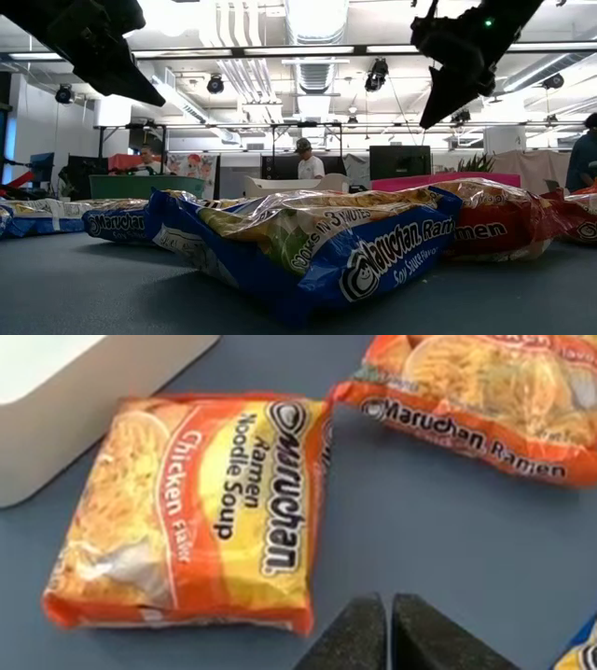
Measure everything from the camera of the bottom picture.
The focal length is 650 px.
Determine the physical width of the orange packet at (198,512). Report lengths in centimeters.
10.6

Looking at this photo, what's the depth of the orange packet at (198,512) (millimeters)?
272

